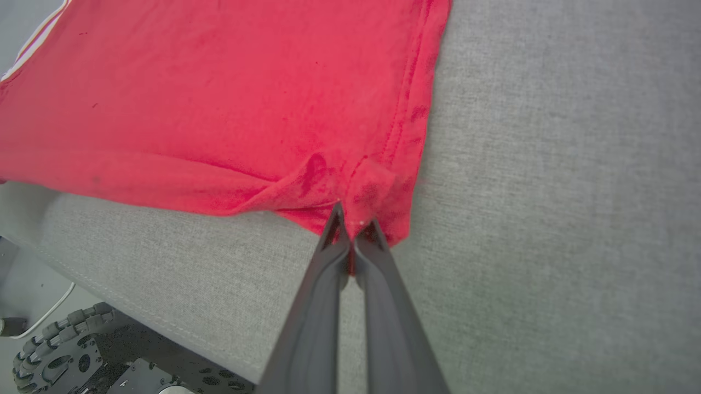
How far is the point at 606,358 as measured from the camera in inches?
4.15

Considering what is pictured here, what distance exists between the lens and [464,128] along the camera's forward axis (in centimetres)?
13.9

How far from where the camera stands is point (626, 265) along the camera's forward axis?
110mm

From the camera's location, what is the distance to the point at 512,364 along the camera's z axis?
0.374 feet

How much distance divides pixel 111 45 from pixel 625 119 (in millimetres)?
373

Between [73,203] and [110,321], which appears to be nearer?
[73,203]

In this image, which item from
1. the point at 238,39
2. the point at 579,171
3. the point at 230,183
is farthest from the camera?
the point at 238,39

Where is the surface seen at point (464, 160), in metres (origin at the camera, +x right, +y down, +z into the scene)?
(0.058, -0.017, 0.135)

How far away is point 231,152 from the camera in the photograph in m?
0.17

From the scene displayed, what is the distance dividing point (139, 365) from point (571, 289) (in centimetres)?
55.1

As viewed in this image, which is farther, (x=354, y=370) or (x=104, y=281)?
(x=104, y=281)

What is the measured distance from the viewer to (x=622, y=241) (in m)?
0.11

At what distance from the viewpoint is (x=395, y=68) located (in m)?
0.15

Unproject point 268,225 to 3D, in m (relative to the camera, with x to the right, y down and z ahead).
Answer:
(-0.046, 0.018, 0.153)

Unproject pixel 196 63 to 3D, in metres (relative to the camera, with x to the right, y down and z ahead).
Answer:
(-0.112, -0.096, 0.195)

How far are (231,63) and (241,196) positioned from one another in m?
0.10

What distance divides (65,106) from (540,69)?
1.164 ft

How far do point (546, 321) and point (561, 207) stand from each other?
5.1cm

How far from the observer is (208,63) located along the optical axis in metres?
0.19

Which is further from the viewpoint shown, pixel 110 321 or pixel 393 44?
pixel 110 321

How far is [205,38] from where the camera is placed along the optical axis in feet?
0.65

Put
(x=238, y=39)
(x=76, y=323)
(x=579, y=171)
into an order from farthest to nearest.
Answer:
(x=76, y=323)
(x=238, y=39)
(x=579, y=171)

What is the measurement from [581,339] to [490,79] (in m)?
0.13
